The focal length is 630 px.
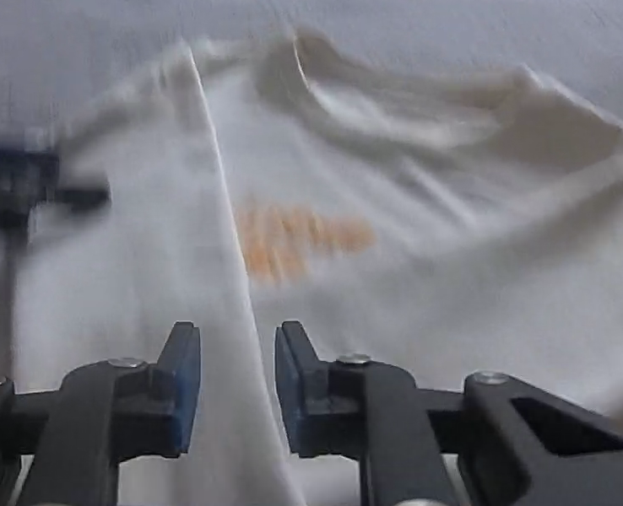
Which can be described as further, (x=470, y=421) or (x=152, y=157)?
(x=152, y=157)

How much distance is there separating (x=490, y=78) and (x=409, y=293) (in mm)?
164

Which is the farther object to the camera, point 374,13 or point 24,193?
point 374,13

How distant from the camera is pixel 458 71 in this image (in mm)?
389

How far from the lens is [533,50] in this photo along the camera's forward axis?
407 millimetres

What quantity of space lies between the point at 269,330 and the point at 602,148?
194 millimetres

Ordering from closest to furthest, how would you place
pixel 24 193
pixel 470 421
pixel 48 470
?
pixel 48 470, pixel 470 421, pixel 24 193

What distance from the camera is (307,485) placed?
19.7 centimetres

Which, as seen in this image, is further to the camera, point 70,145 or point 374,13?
point 374,13

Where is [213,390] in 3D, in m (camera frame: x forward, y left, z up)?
(0.224, 0.035, -0.051)

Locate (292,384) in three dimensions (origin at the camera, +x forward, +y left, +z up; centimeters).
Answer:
(10.3, 0.3, -2.2)

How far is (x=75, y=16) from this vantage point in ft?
1.579

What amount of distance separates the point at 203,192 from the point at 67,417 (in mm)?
236

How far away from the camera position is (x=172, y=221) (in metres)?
0.291

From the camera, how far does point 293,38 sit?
0.372 meters

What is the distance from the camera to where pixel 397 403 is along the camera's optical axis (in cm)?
8.7

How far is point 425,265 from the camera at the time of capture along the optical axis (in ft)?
0.870

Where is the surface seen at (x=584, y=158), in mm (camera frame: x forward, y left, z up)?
(299, -141, 45)

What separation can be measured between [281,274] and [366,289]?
0.037 metres

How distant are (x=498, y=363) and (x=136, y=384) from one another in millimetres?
166

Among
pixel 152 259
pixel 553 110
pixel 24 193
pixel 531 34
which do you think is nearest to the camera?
pixel 24 193

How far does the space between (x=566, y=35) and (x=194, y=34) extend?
281mm

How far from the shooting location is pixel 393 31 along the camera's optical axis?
1.414ft
